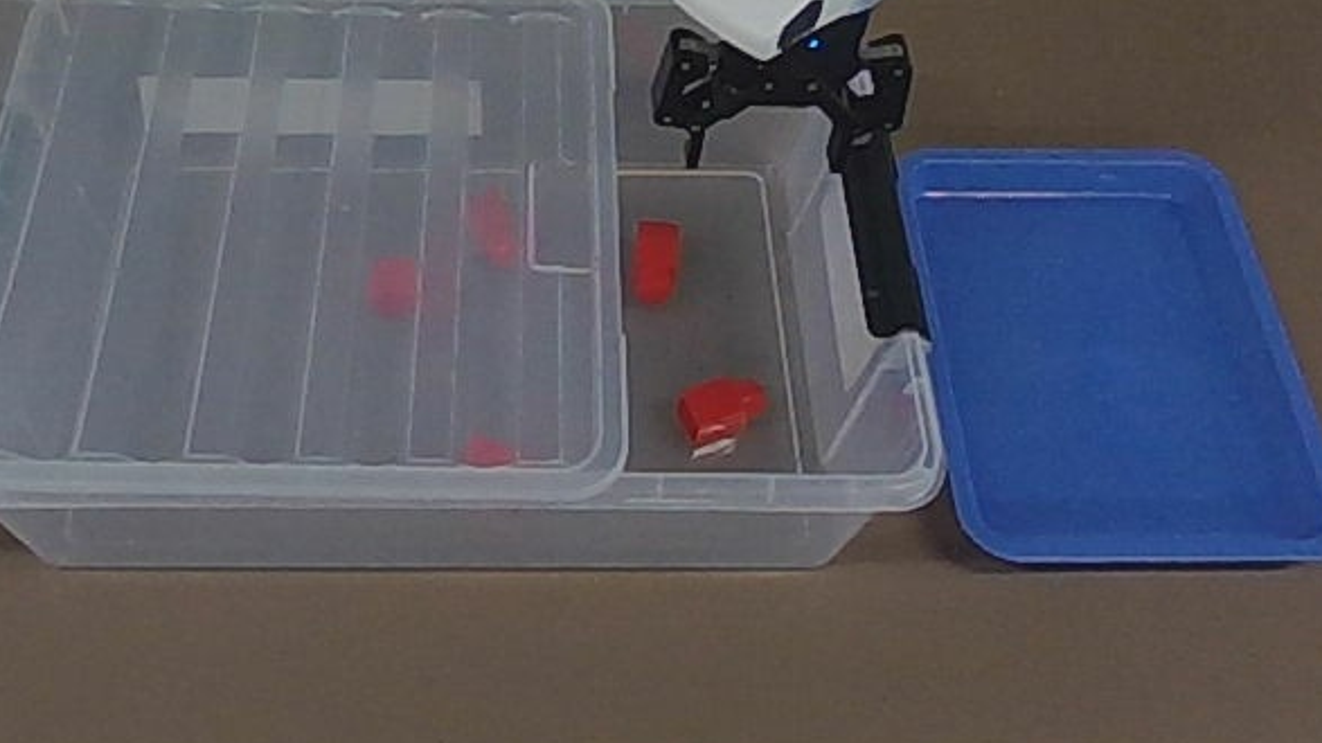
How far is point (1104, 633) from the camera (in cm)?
89.1
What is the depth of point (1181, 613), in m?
0.898
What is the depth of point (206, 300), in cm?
81.8
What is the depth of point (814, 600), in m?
0.902
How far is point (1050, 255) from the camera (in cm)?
105.5
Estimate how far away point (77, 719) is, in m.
0.849
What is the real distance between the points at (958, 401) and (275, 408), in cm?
49.2
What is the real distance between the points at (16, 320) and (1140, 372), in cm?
76.8
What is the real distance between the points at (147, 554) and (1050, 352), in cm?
65.2
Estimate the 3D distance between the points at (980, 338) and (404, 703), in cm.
48.7
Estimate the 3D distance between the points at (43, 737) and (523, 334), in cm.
38.4
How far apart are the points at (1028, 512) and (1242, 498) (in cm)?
14.9
